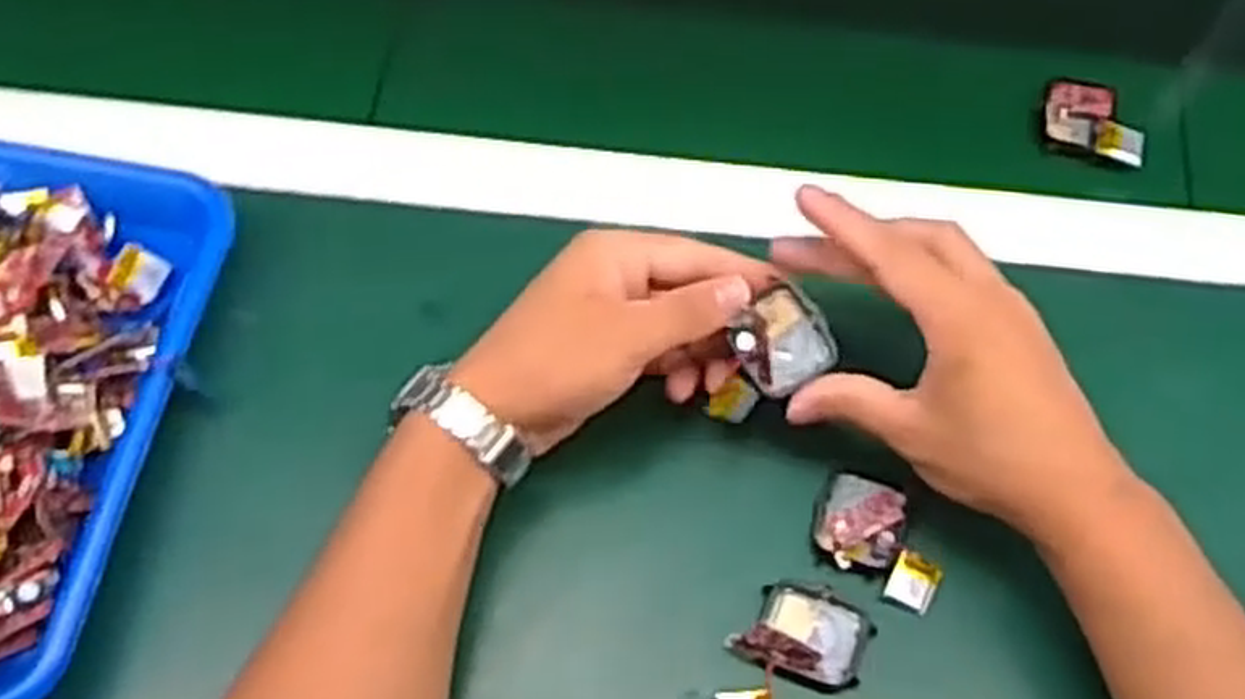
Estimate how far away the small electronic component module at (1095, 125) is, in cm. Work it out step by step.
Edges: (1041, 109), (1145, 136)
Actual size: about 5.5 cm
Size in pixels = sqrt((1145 - 1041)^2 + (136 - 109)^2) = 107 px
Focal length: about 1210 px
Distance = focal length * actual size / size in pixels = 1210 * 5.5 / 107 = 62.2 cm
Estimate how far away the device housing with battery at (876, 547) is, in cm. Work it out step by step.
Edges: (821, 498), (943, 578)
Actual size: about 6.2 cm
Size in pixels = sqrt((943 - 821)^2 + (578 - 498)^2) = 146 px
Distance = focal length * actual size / size in pixels = 1210 * 6.2 / 146 = 51.4 cm
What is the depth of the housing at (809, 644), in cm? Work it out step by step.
Edges: (731, 634), (854, 684)
Actual size: about 5.4 cm
Size in pixels = sqrt((854 - 731)^2 + (684 - 634)^2) = 133 px
Distance = focal length * actual size / size in pixels = 1210 * 5.4 / 133 = 49.1 cm
